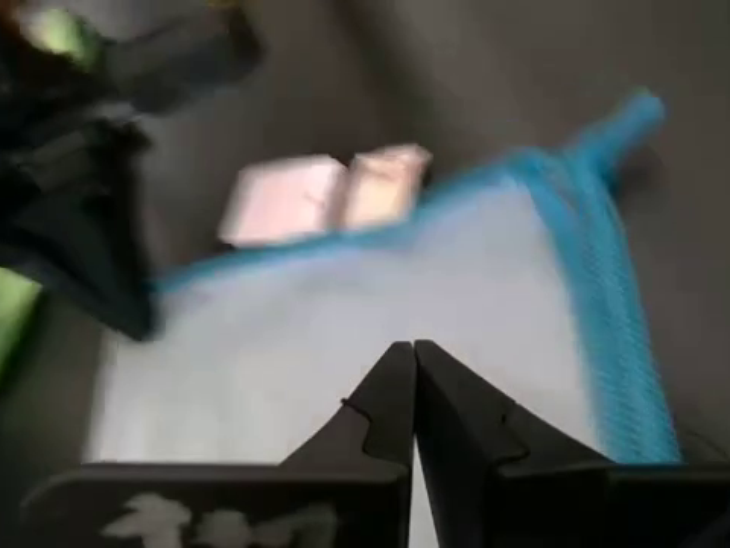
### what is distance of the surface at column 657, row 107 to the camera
Depth: 14.3 cm.

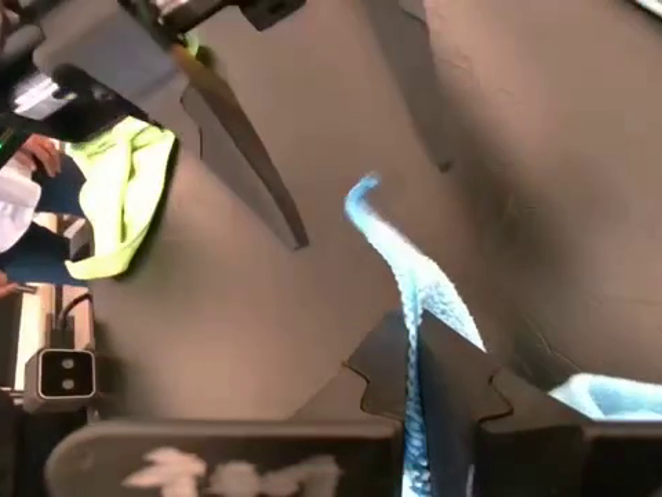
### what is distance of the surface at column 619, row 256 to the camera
Depth: 20.3 cm.

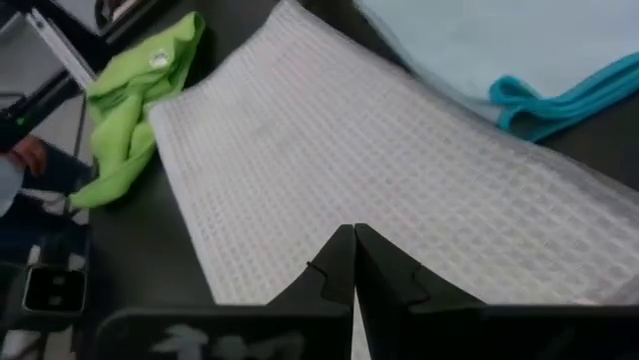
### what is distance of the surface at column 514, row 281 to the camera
Depth: 15.1 cm.

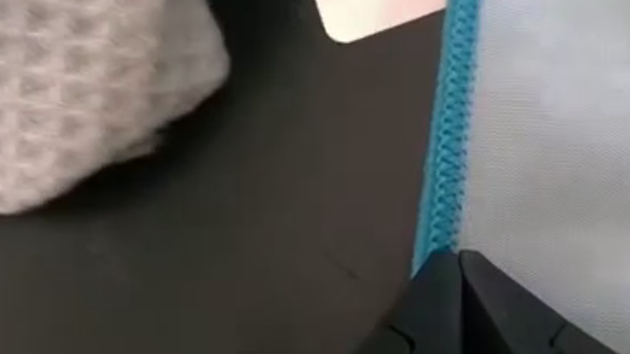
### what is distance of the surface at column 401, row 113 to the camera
Depth: 11.9 cm.

